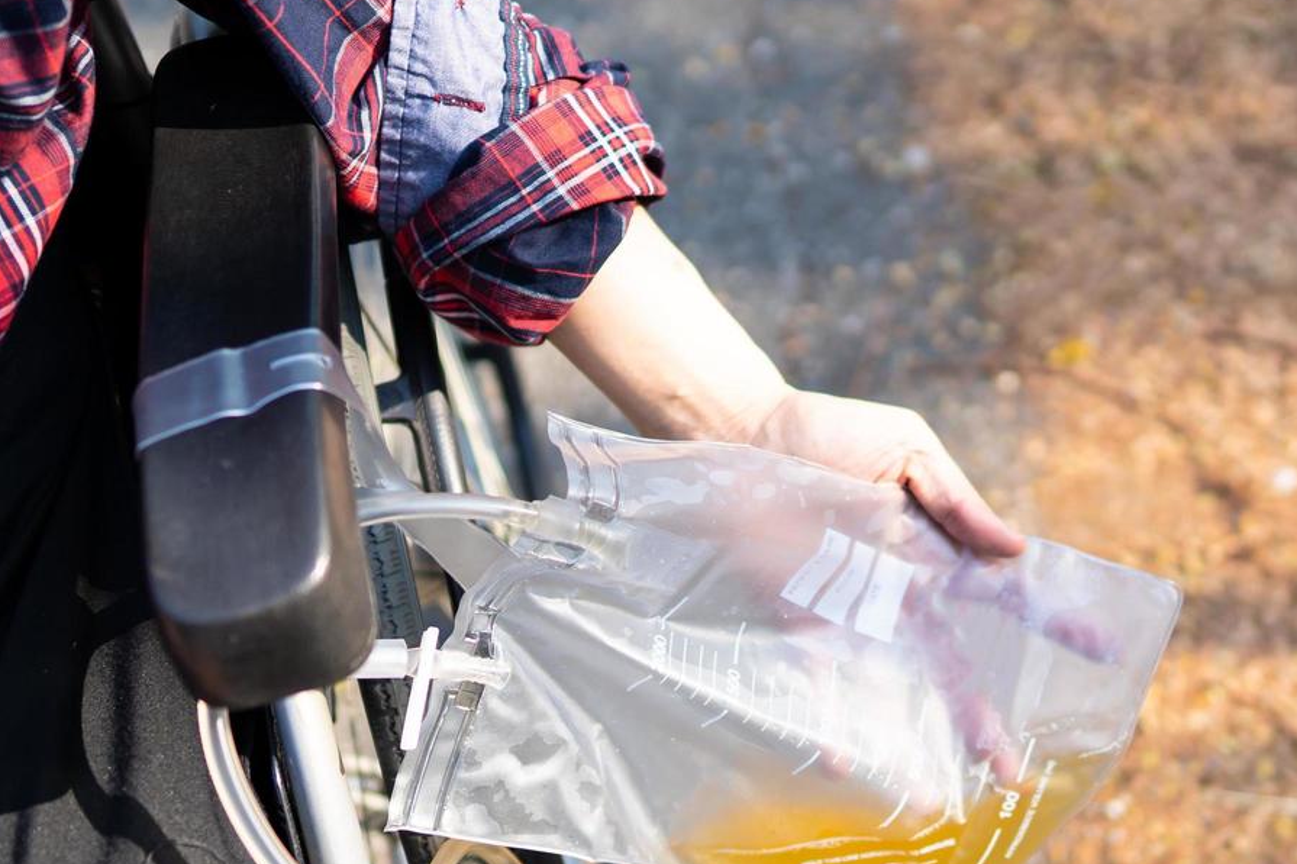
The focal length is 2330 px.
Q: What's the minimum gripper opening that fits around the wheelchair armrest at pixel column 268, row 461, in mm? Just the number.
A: 54
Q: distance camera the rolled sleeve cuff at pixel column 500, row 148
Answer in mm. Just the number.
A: 795
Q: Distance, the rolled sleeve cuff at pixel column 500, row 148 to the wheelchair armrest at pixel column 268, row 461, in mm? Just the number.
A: 187
